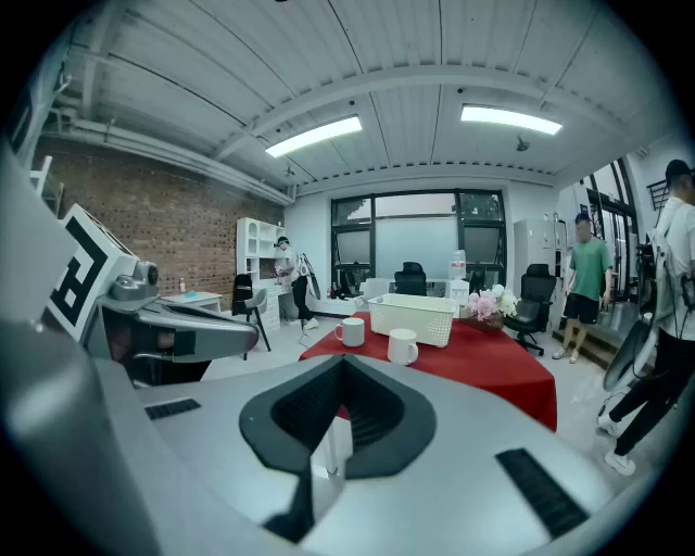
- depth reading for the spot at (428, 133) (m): 1.66
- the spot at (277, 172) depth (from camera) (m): 2.71
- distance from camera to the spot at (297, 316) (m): 3.24
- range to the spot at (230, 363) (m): 1.53
